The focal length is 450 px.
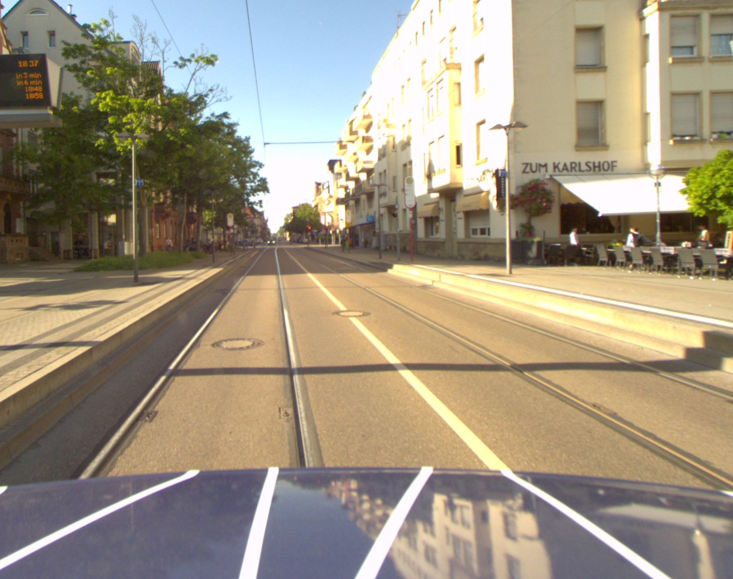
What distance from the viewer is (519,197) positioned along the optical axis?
2107 cm

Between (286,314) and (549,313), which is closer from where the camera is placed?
(549,313)

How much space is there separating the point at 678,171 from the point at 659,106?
122 inches

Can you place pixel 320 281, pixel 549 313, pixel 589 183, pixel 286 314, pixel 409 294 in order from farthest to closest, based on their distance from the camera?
1. pixel 589 183
2. pixel 320 281
3. pixel 409 294
4. pixel 286 314
5. pixel 549 313

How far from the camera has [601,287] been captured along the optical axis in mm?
12866

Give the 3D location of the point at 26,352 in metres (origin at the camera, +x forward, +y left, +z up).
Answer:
(5.15, 4.35, -0.84)

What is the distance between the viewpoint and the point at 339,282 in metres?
16.6

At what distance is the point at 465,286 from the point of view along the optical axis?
41.7ft

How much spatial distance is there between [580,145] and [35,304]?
22220 millimetres

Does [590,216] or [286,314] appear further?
[590,216]

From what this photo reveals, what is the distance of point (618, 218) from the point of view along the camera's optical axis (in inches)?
922

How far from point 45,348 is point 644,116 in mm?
25048

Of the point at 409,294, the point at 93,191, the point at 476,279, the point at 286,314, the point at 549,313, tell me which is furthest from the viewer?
the point at 93,191

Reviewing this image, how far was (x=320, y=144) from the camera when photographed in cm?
1825

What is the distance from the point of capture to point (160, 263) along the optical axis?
21573mm

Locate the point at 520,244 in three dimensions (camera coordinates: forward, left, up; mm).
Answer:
(20947, -6208, 2020)

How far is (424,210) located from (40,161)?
84.5 ft

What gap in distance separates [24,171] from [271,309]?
98.0ft

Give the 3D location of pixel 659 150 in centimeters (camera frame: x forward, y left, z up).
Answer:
(2202, -1216, 611)

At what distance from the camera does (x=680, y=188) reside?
2153cm

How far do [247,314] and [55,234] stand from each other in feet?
104

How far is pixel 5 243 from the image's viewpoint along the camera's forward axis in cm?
2367
